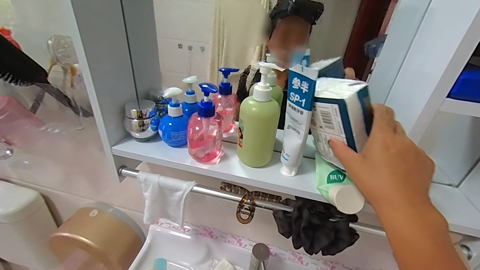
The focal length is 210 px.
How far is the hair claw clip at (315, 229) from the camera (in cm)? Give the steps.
Opposite edges: (272, 215), (359, 234)
True span ≈ 16.1 cm
Apparent span = sqrt((359 - 272)^2 + (234 - 215)^2) = 89 px
Depth = focal length * true span / apparent span = 210 * 16.1 / 89 = 38.0 cm
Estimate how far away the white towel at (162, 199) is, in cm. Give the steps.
Opposite edges: (139, 183), (195, 183)
True span ≈ 12.0 cm
Apparent span = 195 - 139 = 56 px
Depth = focal length * true span / apparent span = 210 * 12.0 / 56 = 45.0 cm
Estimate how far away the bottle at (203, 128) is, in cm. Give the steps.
Opposite edges: (205, 82), (205, 163)
True span ≈ 15.1 cm
Apparent span = 163 - 82 = 81 px
Depth = focal length * true span / apparent span = 210 * 15.1 / 81 = 39.1 cm
